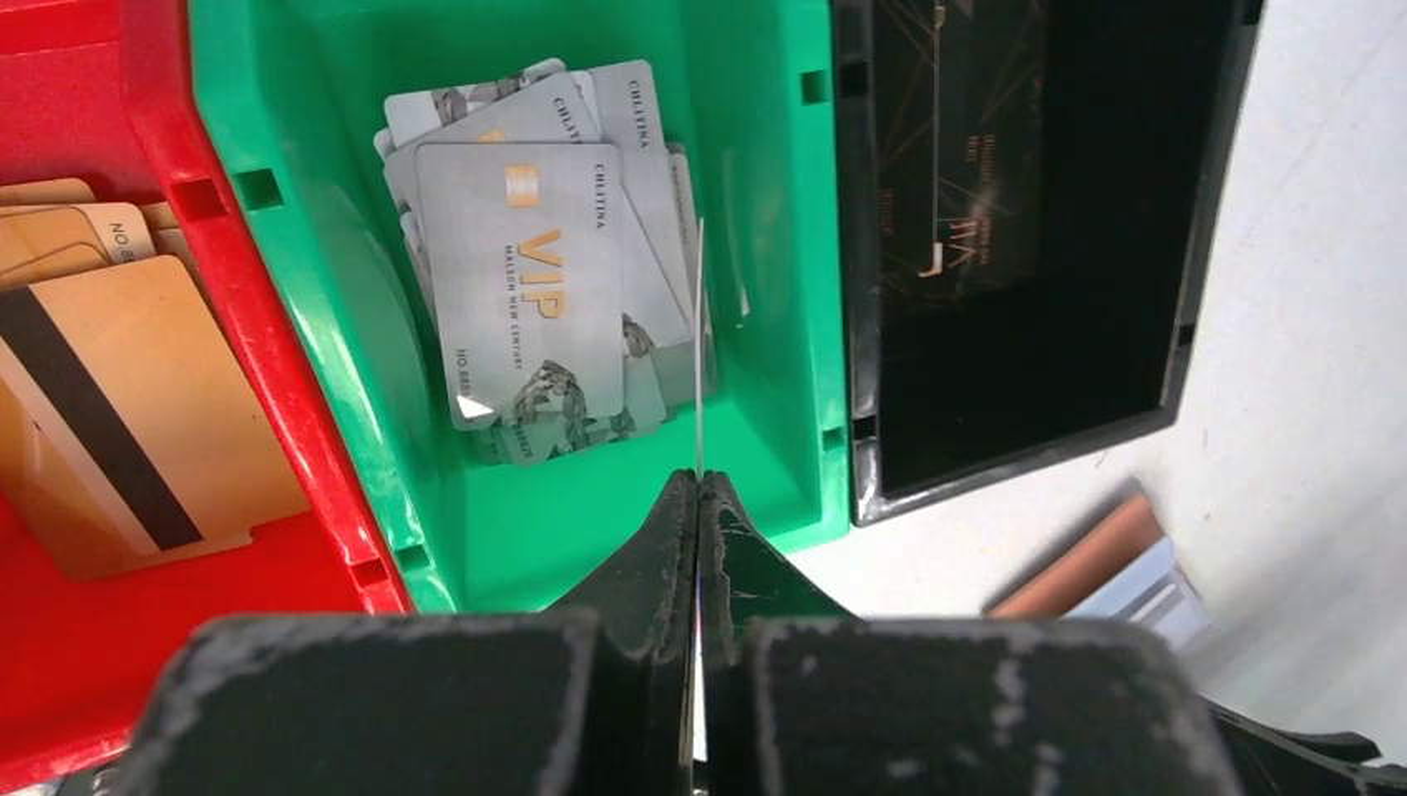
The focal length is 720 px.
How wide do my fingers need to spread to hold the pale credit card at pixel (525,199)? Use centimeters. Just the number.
5.4
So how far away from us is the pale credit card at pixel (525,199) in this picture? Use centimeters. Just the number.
19.7
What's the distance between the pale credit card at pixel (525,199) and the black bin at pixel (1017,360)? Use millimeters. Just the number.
173
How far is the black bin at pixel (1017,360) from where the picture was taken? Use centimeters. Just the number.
24.9
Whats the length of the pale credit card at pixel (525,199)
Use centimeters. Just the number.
7.9
